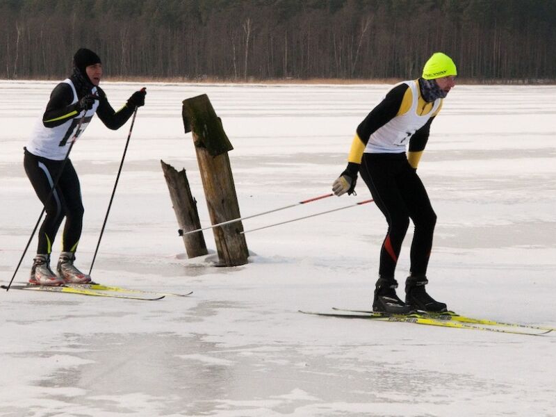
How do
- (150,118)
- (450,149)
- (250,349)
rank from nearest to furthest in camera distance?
(250,349) → (450,149) → (150,118)

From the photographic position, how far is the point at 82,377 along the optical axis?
334 inches

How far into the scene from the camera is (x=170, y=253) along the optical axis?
15644 millimetres

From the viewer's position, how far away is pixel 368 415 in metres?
7.46

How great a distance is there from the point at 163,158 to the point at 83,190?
8.20 m

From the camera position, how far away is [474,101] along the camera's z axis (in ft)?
258

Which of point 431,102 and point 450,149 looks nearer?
point 431,102

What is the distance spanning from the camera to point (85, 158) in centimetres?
3006

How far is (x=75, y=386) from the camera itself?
8199 millimetres

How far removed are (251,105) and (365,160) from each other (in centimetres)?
5629

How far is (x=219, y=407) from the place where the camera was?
765 cm

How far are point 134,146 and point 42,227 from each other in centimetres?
2182

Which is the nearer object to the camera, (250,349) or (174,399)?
(174,399)

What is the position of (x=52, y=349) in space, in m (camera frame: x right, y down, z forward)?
(-1.03, 0.65, 9.50)

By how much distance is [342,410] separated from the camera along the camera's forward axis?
24.8ft

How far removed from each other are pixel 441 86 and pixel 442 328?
125cm

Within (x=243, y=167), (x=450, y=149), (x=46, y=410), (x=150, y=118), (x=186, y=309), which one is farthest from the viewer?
(x=150, y=118)

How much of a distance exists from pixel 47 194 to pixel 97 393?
474 centimetres

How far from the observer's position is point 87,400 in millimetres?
7796

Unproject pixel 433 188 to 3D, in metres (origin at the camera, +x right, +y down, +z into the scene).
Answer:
(1.77, -0.23, 23.56)

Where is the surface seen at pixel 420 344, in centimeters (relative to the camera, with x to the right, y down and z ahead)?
(68, 64, 981)

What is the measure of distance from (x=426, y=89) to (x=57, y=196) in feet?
9.66
